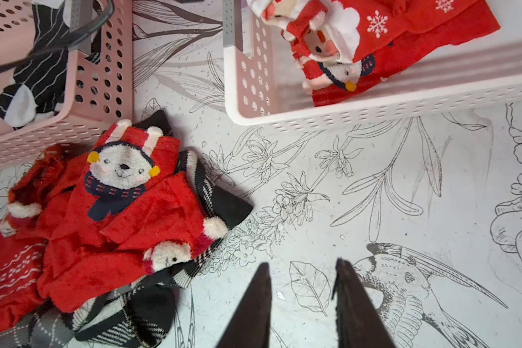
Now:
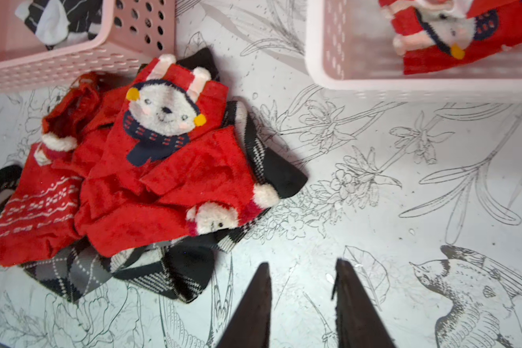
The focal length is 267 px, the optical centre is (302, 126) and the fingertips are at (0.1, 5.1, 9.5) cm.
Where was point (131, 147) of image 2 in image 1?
[92, 204]
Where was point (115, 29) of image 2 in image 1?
[77, 104]
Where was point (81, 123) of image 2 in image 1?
[46, 190]
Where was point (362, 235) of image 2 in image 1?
[303, 249]
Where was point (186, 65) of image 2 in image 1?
[141, 126]
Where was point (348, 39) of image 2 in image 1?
[273, 87]
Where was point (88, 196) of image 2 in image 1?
[51, 256]
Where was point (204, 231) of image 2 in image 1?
[160, 268]
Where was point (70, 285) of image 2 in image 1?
out of view
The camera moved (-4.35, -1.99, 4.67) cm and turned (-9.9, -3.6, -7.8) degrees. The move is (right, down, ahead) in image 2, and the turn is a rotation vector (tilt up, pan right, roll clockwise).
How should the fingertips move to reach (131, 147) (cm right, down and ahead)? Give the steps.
In image 1: (92, 204)
Lens distortion: small, but non-square pixels can throw off triangulation
Depth by eye ≈ 22.3 cm
Right of the camera = (x - centre x) · depth / focal length = (131 - 302) · 22.3 / 267 = -14.3 cm
Down from the camera = (y - centre y) · depth / focal length = (147 - 126) · 22.3 / 267 = 1.8 cm
From the fingertips = (right, down, depth) - fingertips = (-14.3, 1.8, 22.3) - (0.1, 5.1, 9.5) = (-14.4, -3.3, 12.8) cm
Between the fingers? no
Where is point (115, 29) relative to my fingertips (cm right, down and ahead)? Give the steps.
In image 1: (77, 104)
Lens distortion: small, but non-square pixels can throw off triangulation
Depth by eye ≈ 21.0 cm
Right of the camera ≈ -14.7 cm
Down from the camera ≈ -7.1 cm
From the fingertips = (right, down, depth) - fingertips = (-14.7, -7.1, 21.0) - (0.1, 5.1, 9.5) = (-14.8, -12.2, 11.5) cm
Between the fingers? no
